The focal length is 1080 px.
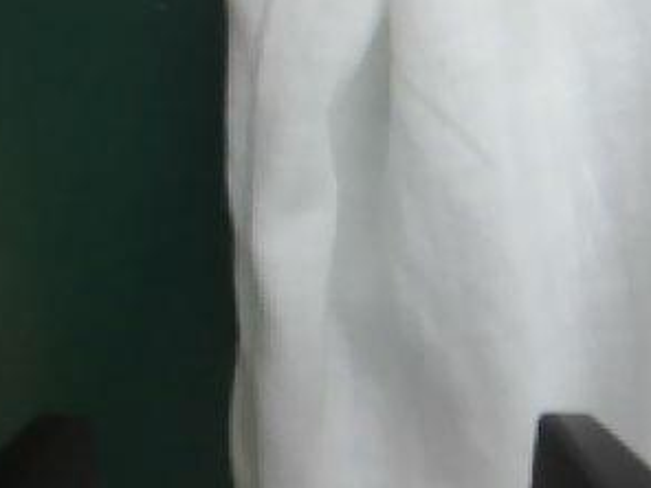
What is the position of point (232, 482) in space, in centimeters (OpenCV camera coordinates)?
(-1.5, 3.9, 17.8)

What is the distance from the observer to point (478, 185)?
15.7cm

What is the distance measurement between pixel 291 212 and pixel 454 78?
3.1 centimetres

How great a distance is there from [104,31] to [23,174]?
1.00 inches

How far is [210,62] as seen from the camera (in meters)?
0.161

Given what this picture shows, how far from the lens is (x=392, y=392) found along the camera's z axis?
168mm

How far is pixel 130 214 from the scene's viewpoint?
0.546ft

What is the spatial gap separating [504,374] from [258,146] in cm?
5.0

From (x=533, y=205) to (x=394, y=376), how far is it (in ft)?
0.111

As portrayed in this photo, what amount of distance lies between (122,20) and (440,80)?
48 millimetres

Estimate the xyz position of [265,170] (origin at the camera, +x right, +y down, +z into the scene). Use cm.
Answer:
(-0.9, -1.1, 15.9)

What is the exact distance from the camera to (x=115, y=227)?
167 mm

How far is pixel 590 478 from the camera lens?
0.329 ft

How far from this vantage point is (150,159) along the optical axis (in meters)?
0.164

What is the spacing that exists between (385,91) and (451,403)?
48mm

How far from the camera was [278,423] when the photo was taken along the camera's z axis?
16.7 cm

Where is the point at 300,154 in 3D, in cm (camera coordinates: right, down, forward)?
(-0.4, -1.3, 15.9)

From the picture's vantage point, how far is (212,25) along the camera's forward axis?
159mm
